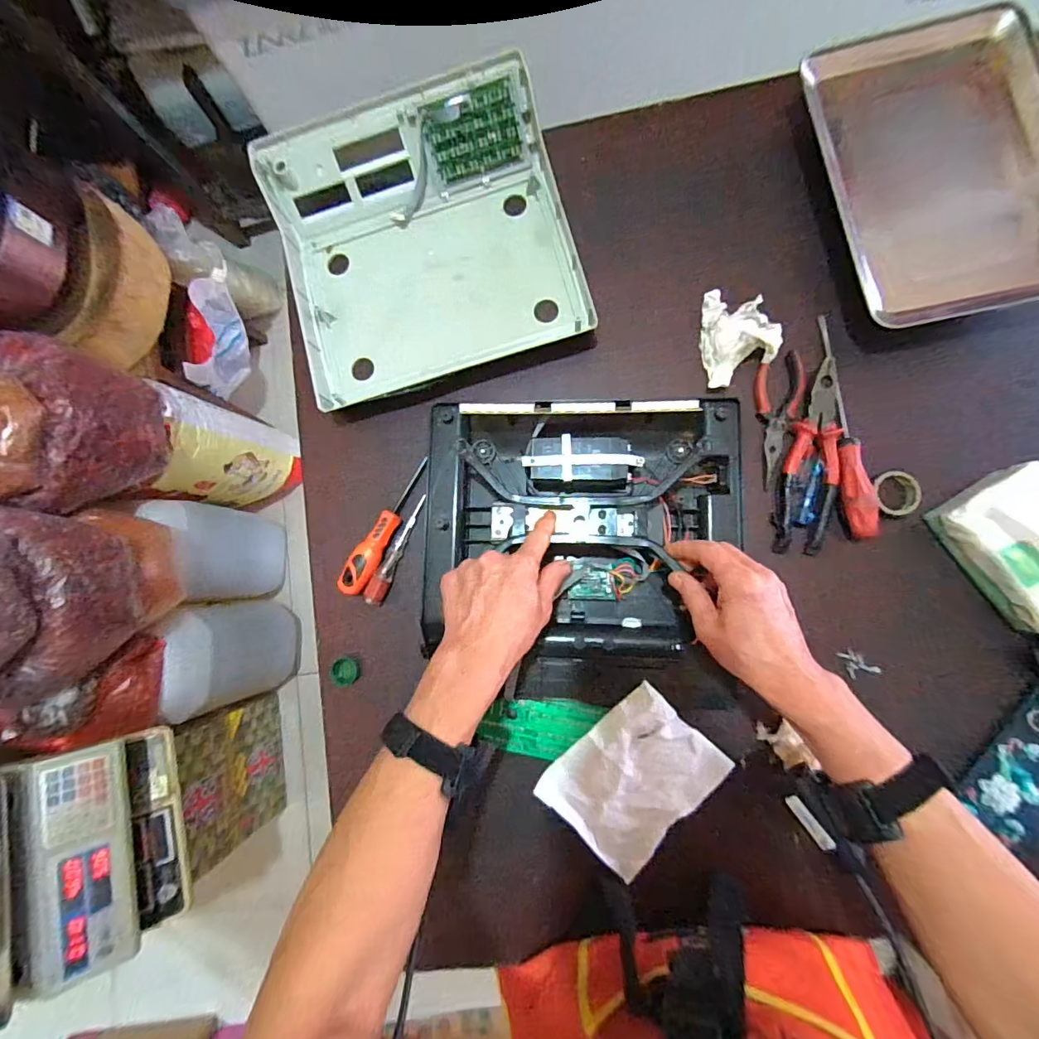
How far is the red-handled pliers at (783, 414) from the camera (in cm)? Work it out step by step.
Opposite edges: (769, 365), (769, 493)
Real size across the view ≈ 14.2 cm
Size in pixels = 493 − 365 = 128 px
Focal length ≈ 490 px
Distance = focal length × real size ÷ size in pixels = 490 × 14.2 ÷ 128 = 54.4 cm
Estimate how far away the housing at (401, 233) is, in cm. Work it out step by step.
Opposite edges: (382, 96), (461, 372)
Real size across the view ≈ 34.5 cm
Size in pixels = √((461 − 382)² + (372 − 96)²) = 287 px
Distance = focal length × real size ÷ size in pixels = 490 × 34.5 ÷ 287 = 58.9 cm
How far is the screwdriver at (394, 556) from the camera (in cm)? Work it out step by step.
Opposite edges: (426, 496), (369, 605)
Real size across the view ≈ 14.4 cm
Size in pixels = √((426 − 369)² + (605 − 496)²) = 123 px
Distance = focal length × real size ÷ size in pixels = 490 × 14.4 ÷ 123 = 57.4 cm
